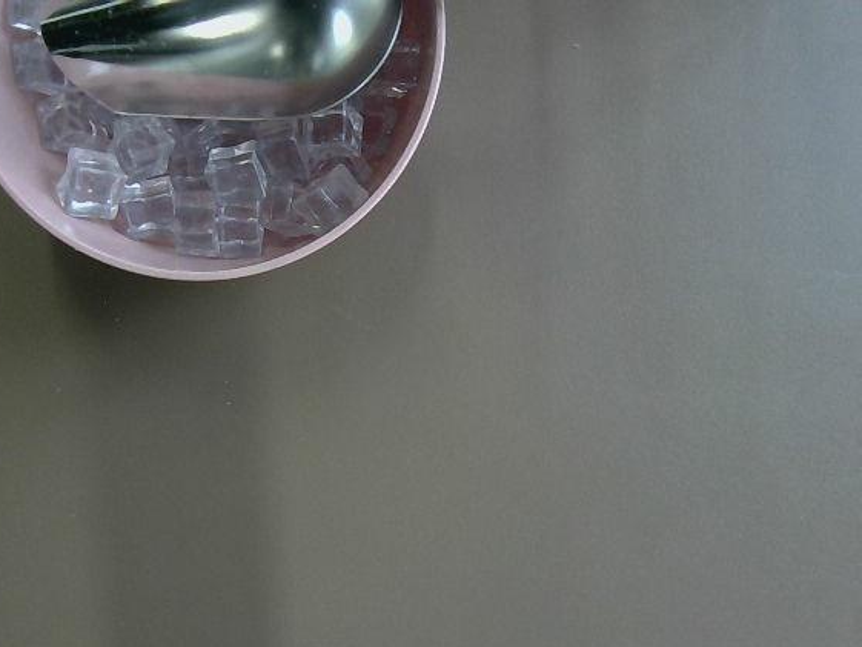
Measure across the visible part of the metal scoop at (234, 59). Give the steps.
Real size ≈ 14.1 cm
Endpoints: (54, 59), (383, 59)
Size in the image = 383 - 54 = 329 px
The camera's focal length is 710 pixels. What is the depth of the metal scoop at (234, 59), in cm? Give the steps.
Distance from the camera = focal length × real size / size in the image = 710 × 14.1 / 329 = 30.4 cm
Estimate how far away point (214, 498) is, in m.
0.389
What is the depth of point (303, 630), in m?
0.391
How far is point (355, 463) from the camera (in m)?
0.389
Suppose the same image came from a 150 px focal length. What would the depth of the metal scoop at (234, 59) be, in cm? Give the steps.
Distance from the camera = focal length × real size / size in the image = 150 × 14.1 / 329 = 6.4 cm
